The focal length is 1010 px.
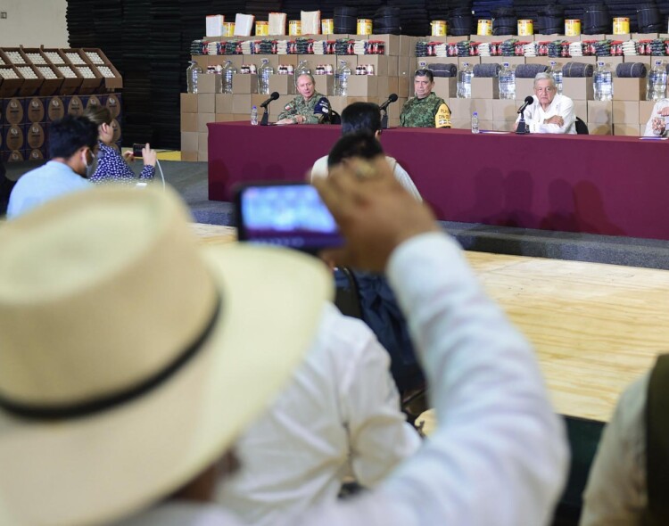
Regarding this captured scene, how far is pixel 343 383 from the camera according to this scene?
165cm

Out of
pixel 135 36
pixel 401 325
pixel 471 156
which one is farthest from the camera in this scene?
pixel 135 36

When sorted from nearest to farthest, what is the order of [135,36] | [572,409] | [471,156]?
[572,409], [471,156], [135,36]

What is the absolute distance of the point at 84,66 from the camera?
1261 centimetres

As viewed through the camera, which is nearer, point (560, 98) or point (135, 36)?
point (560, 98)

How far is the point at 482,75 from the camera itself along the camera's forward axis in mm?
9539

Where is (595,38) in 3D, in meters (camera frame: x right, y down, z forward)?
(2.40, -2.06, 9.31)

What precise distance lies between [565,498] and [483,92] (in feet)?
24.6

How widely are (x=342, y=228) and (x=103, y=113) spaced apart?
5.16 meters

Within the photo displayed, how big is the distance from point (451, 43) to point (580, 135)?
335 cm

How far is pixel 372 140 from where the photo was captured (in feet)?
10.8

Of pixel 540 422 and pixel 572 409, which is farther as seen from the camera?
pixel 572 409

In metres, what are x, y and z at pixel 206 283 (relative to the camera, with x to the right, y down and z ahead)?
(-0.11, 0.02, 0.83)

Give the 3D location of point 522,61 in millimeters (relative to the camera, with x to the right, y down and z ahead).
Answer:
(1790, -1926, 9648)

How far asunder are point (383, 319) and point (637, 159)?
172 inches

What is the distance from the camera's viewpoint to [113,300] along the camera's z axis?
747 millimetres

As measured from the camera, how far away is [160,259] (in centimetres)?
78

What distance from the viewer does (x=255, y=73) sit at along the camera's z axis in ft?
36.1

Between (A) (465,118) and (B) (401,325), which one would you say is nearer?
(B) (401,325)

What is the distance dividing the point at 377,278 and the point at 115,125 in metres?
9.88

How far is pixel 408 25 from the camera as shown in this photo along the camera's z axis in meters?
11.4

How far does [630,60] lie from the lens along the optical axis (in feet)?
29.6

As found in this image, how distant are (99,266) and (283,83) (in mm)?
10075
